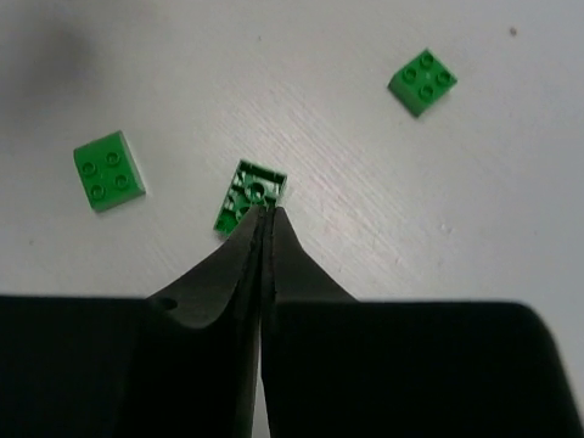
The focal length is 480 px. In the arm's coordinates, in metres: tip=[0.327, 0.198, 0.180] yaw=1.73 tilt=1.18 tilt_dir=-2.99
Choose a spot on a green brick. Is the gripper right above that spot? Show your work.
Green brick: pixel (256, 185)
Where the gripper would land: (270, 264)
Offset right in the picture ≈ -0.010 m
Offset up in the picture ≈ 0.047 m
Picture right, in the arm's axes = (cos(yaw), sin(yaw)) = (cos(1.73), sin(1.73)) = (-0.159, 0.987)
Picture up, in the arm's axes = (-sin(yaw), cos(yaw)) = (-0.987, -0.159)
Move = offset right · picture right + offset up · picture up = -0.010 · (-0.159, 0.987) + 0.047 · (-0.987, -0.159) = (-0.045, -0.017) m
Goal = tip + move = (0.327, 0.198) + (-0.045, -0.017) = (0.282, 0.181) m
Distance to move = √((-0.045)² + (-0.017)²) = 0.048 m
Lined up (within 0.02 m)? 0.048 ≥ 0.02, so no
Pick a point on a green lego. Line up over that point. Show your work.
Green lego: pixel (110, 177)
Where the gripper would land: (270, 264)
Offset right in the picture ≈ -0.102 m
Offset up in the picture ≈ 0.051 m
Picture right, in the arm's axes = (cos(yaw), sin(yaw)) = (cos(1.73), sin(1.73)) = (-0.159, 0.987)
Picture up, in the arm's axes = (-sin(yaw), cos(yaw)) = (-0.987, -0.159)
Move = offset right · picture right + offset up · picture up = -0.102 · (-0.159, 0.987) + 0.051 · (-0.987, -0.159) = (-0.034, -0.109) m
Goal = tip + move = (0.327, 0.198) + (-0.034, -0.109) = (0.293, 0.089) m
Distance to move = √((-0.034)² + (-0.109)²) = 0.114 m
Lined up before moving (within 0.02 m)? 0.114 ≥ 0.02, so no
